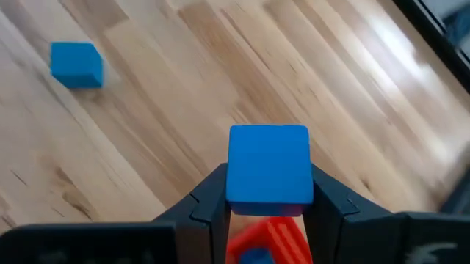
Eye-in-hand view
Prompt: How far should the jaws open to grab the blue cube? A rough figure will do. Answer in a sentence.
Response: Side to side, the width of the blue cube is about 29 millimeters.

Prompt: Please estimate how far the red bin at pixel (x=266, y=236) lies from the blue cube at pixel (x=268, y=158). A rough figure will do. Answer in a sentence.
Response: Taking depth into account, the red bin and the blue cube are 160 millimeters apart.

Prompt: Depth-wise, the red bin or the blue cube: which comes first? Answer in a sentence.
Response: In this photo, of the red bin and the blue cube, the one closer to the camera is the blue cube.

